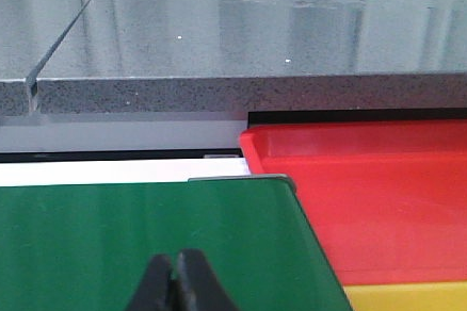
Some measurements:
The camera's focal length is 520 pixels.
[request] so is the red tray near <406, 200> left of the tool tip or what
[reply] Nope
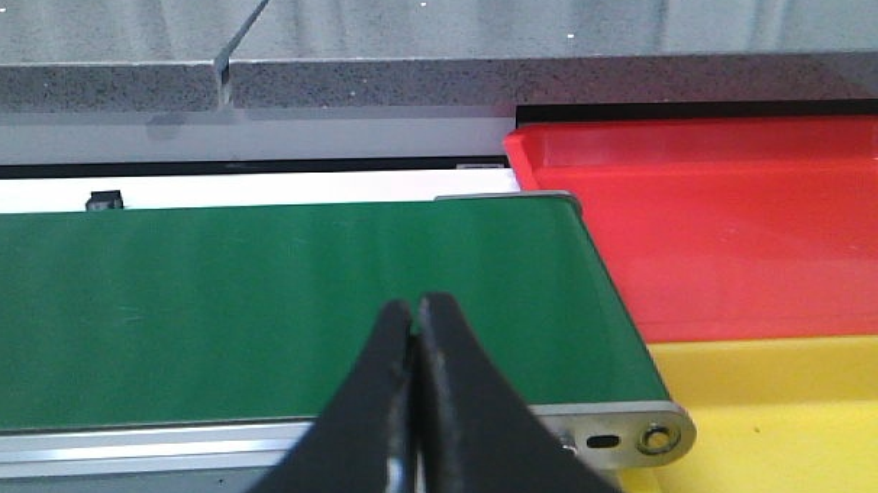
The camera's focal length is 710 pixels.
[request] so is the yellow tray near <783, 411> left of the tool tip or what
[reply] Nope
